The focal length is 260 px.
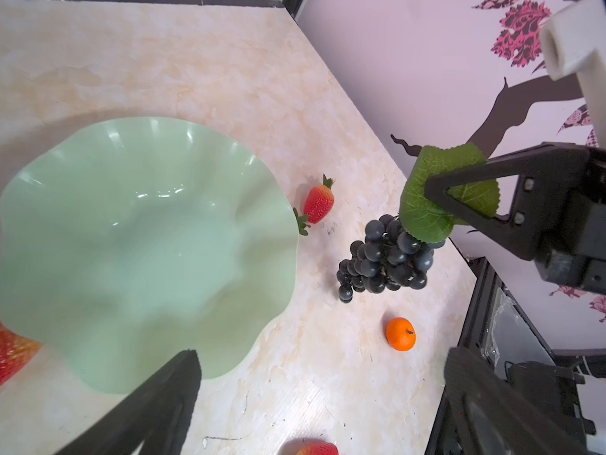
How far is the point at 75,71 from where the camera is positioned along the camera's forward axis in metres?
0.30

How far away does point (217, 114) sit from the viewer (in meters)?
0.38

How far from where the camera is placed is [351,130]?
1.709 feet

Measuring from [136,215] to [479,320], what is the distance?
1.952 feet

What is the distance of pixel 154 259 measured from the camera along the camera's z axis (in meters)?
0.28

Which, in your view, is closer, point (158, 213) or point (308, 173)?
point (158, 213)

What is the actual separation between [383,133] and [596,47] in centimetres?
51.8

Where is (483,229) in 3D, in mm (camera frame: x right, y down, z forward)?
(128, 1, 177)

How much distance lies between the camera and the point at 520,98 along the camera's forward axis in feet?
1.40

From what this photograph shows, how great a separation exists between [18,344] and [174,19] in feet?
1.37

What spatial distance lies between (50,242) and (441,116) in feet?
2.02

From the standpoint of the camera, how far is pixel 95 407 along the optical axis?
0.22 meters

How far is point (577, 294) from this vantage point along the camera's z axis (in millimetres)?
518

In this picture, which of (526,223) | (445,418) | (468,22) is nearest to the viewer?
(526,223)

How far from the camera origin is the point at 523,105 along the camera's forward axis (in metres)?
0.43

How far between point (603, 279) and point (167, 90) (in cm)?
44.5

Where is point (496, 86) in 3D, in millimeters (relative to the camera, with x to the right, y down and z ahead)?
(351, -238, 442)

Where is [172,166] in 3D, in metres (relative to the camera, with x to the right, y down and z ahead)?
(-0.138, -0.061, 0.286)

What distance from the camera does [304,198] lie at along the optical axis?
1.316ft

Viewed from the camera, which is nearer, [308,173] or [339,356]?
[339,356]

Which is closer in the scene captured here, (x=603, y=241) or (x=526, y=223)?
(x=603, y=241)

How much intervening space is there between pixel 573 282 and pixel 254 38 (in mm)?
541

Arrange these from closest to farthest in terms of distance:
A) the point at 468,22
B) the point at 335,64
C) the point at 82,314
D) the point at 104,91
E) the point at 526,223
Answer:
the point at 526,223 → the point at 82,314 → the point at 104,91 → the point at 468,22 → the point at 335,64
